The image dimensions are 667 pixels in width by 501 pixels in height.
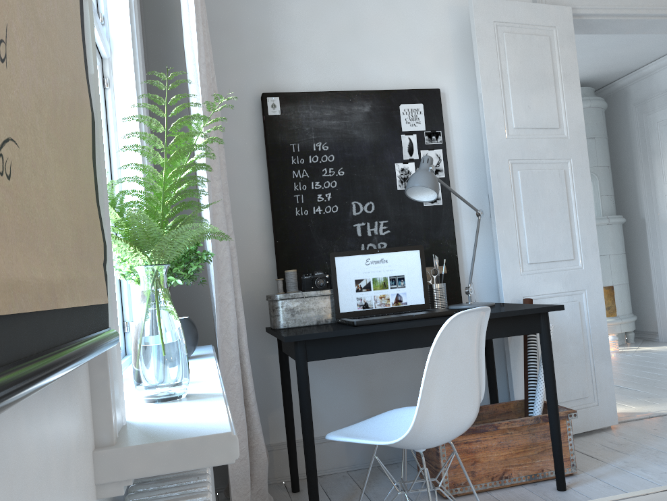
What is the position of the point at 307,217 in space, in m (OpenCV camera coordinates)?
(-0.13, -0.17, 2.98)

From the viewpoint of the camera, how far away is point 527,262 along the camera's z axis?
10.3ft

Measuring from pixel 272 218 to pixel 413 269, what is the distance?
0.76 m

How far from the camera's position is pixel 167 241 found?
3.63 ft

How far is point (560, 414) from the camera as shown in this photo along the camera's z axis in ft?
8.48

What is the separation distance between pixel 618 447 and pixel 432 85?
2072mm

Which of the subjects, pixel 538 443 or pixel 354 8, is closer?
pixel 538 443

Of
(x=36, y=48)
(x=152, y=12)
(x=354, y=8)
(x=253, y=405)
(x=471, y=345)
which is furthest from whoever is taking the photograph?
(x=354, y=8)

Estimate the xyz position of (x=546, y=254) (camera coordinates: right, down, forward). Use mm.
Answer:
(1128, 24, 3172)

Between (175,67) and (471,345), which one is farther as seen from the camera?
(175,67)

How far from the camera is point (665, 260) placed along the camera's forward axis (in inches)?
239

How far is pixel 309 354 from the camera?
7.43ft

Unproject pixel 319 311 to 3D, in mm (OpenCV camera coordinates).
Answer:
(-63, 270, 2643)

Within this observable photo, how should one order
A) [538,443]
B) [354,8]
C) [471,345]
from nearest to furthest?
[471,345] < [538,443] < [354,8]

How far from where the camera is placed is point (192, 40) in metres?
2.23

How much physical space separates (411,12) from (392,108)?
568mm

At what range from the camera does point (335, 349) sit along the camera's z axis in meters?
2.29

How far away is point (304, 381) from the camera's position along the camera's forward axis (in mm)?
2239

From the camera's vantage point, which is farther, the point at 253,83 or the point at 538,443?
the point at 253,83

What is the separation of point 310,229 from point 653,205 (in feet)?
15.3

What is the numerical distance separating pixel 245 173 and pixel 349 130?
1.88ft

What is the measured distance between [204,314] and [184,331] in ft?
3.78

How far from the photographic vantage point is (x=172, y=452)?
0.79 m
